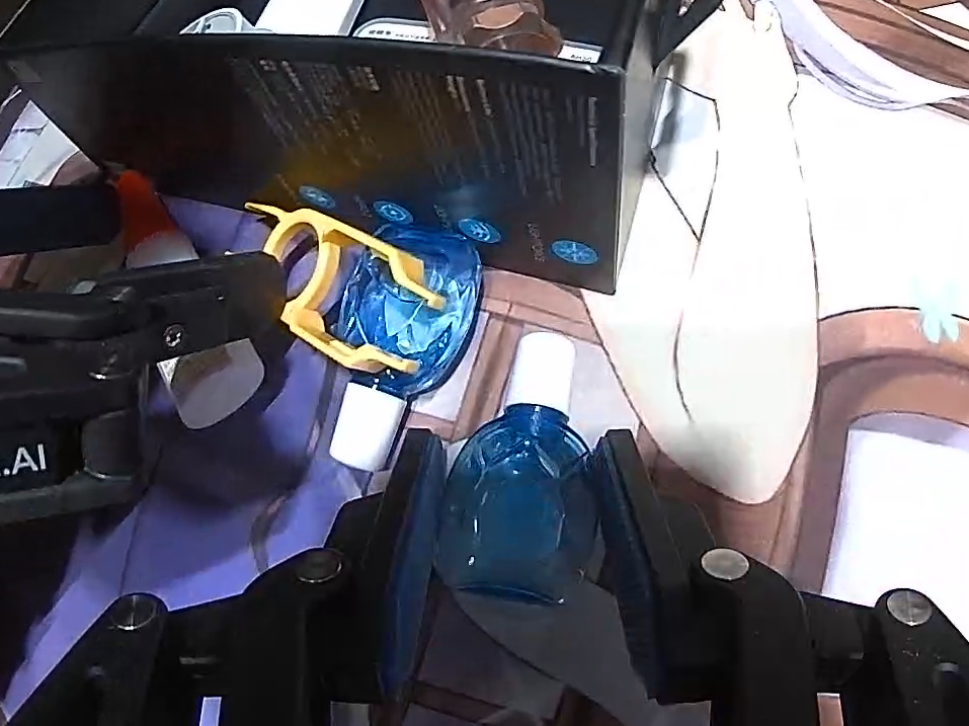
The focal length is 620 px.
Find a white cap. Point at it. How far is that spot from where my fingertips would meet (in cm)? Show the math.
Where the fingertips would meet: pixel (523, 468), depth ~ 12.9 cm
White cap: pixel (542, 365), depth ~ 14.1 cm
Ahead = object depth - fingertip depth = 14.1 - 12.9 = 1.2 cm
Right of the fingertips ~ 0.4 cm
Down from the fingertips ~ -2.1 cm
Distance = sqrt(ahead**2 + right**2 + down**2) = sqrt(1.2**2 + 0.4**2 + (-2.1)**2) = 2.5 cm
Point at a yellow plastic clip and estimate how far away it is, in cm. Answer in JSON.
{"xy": [334, 237], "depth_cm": 14.8}
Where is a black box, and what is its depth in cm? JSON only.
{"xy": [514, 150], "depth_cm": 10.3}
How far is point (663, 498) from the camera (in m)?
0.10
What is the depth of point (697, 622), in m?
0.07
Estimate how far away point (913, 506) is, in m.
0.12
